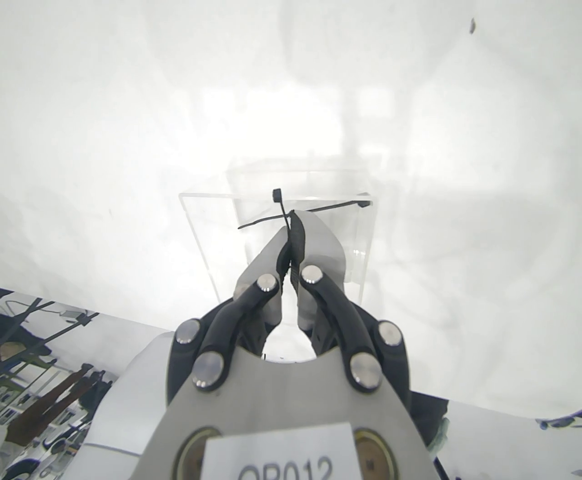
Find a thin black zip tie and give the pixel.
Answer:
(278,199)

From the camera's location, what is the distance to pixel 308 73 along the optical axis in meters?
0.10

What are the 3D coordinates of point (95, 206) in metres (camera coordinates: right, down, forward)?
(-0.175, -0.019, 0.176)

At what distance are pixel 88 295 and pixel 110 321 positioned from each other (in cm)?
250.1

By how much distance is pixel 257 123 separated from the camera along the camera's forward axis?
11.4 cm

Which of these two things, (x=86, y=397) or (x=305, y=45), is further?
(x=86, y=397)

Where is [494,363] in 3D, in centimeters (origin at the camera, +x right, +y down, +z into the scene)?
(16.9, 11.5, 17.3)

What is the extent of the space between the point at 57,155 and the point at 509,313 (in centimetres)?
35.7

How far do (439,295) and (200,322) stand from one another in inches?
6.28

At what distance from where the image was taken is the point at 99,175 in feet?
0.52

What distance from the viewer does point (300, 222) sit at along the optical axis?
0.357ft

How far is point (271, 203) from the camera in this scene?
0.457ft

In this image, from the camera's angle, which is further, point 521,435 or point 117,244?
point 521,435

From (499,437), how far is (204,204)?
8.597 feet

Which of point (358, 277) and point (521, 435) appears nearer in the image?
point (358, 277)

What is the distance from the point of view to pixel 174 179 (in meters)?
0.14

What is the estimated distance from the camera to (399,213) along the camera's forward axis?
0.12 m

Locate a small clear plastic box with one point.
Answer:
(201, 240)

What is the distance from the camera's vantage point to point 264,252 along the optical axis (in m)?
0.10
